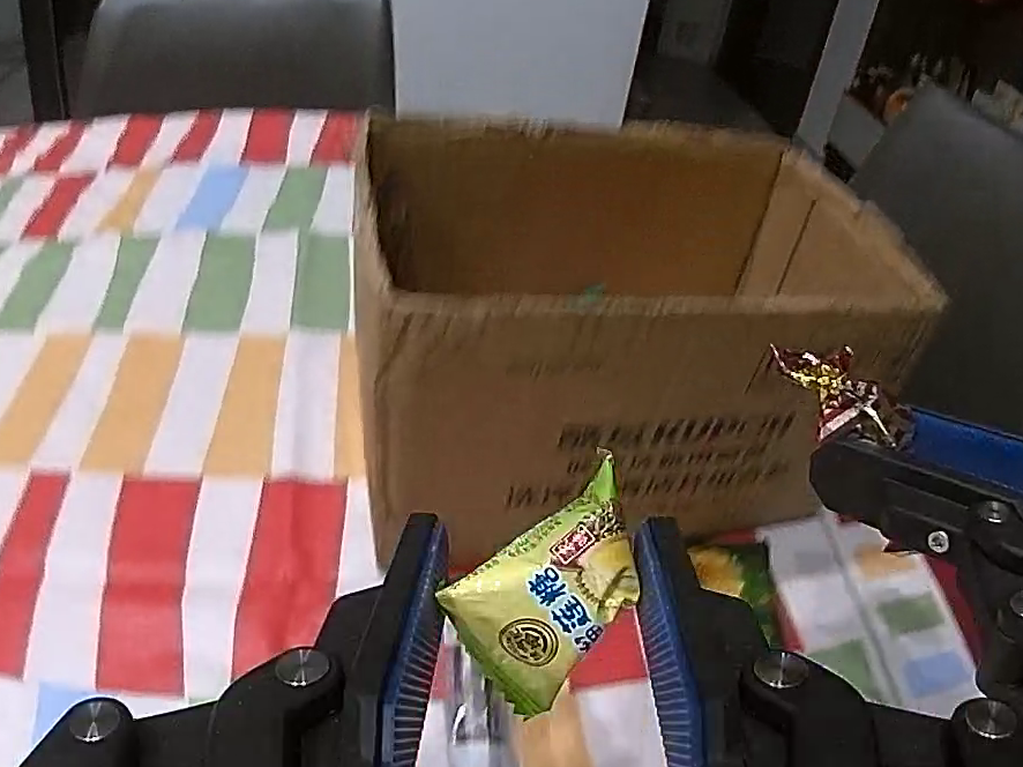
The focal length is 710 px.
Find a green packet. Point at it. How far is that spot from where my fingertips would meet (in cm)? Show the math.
Where the fingertips would meet: pixel (538, 542), depth ≈ 13.1 cm
Green packet: pixel (538, 607), depth ≈ 10.3 cm
Ahead = object depth - fingertip depth = 10.3 - 13.1 = -2.8 cm
Right of the fingertips ≈ 0.0 cm
Down from the fingertips ≈ 0.3 cm
Distance = √(ahead² + right² + down²) = √((-2.8)² + 0.0² + 0.3²) = 2.8 cm
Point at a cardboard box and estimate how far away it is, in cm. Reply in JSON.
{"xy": [525, 262], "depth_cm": 37.4}
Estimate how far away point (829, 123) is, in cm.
245.6
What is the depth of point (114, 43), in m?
0.640
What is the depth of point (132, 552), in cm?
28.0
